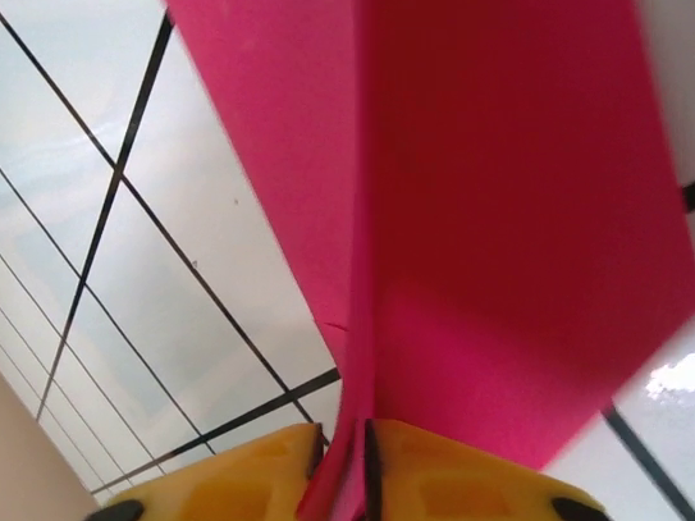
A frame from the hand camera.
- How far off is the spot at (192, 403) from whoever took this picture?
- 23.6 centimetres
- How far is the spot at (522, 191) from the spot at (301, 159)?
- 5.2 centimetres
- Identify the one closer to the camera: the spot at (301, 159) or the spot at (206, 333).
- The spot at (301, 159)
- From this vantage point, how far off is the spot at (178, 430)?
- 26.6 centimetres
- hey which is further back, the spot at (45, 496) or the spot at (257, 1)
- The spot at (45, 496)
- So how far away from us is the spot at (522, 191) in this picture?
- 8.7 centimetres
